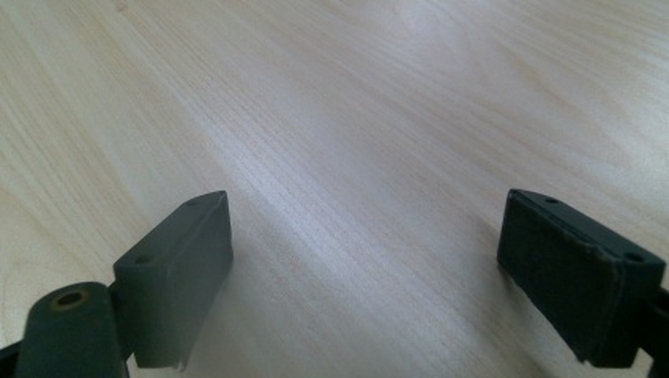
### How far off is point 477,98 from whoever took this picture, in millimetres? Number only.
131

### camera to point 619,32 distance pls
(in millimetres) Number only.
149

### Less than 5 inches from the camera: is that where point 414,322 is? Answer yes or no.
yes

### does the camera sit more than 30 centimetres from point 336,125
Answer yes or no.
no

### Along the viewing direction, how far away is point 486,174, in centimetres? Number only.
11.5

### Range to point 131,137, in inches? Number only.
4.9

